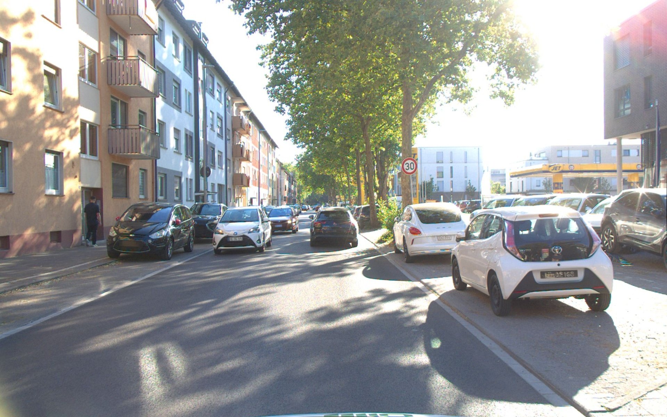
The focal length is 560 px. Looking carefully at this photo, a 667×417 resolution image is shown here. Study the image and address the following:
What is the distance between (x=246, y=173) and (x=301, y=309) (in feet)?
193

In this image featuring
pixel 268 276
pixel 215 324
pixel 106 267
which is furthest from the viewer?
pixel 106 267

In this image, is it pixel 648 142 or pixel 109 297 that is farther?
pixel 648 142

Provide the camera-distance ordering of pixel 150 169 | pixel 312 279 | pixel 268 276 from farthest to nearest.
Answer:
pixel 150 169 → pixel 268 276 → pixel 312 279

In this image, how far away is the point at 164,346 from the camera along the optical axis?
22.0 feet

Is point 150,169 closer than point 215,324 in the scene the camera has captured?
No

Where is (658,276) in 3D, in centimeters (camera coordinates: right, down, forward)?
(636, 135, 1117)

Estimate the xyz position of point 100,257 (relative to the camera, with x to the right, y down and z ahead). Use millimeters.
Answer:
(-7552, 1576, 17765)

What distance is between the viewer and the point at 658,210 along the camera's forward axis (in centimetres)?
1196

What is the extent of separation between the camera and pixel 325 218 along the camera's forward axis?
20114mm

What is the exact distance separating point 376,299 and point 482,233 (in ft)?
7.36

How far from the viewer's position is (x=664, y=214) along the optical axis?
11759mm

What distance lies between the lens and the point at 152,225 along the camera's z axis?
17.1m

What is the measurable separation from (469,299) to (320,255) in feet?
28.9

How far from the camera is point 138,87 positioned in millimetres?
23910

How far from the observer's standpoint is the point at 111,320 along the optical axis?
8.43 meters

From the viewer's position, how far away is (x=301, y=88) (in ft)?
106

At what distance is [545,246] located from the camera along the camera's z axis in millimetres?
7785

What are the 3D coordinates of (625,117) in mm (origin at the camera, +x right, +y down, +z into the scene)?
(19384, -5658, 37953)

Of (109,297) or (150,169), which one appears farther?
(150,169)

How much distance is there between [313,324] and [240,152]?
1954 inches

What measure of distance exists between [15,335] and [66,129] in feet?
45.9

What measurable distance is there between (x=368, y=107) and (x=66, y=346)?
1074 inches
